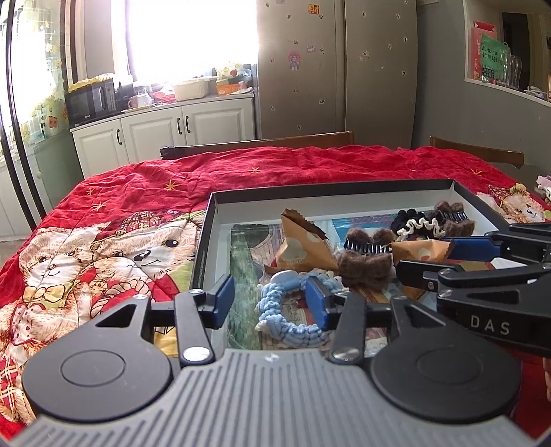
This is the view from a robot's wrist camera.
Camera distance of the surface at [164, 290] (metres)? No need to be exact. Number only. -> 0.20
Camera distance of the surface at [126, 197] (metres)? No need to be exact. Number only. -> 0.34
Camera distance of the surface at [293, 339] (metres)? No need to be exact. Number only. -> 0.14
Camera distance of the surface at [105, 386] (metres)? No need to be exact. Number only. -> 0.04
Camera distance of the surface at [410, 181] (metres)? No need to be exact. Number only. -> 0.29
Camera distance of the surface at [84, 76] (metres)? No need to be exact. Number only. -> 1.44
